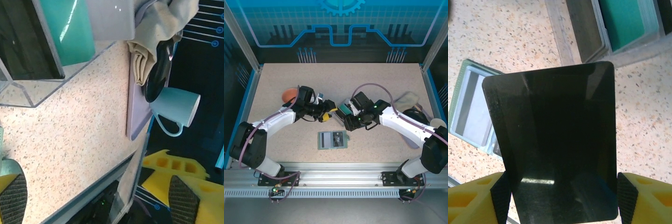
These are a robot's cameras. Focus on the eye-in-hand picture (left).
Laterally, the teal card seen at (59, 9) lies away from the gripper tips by 2.7 cm to the left.
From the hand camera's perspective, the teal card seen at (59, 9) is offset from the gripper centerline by 5.5 cm up.
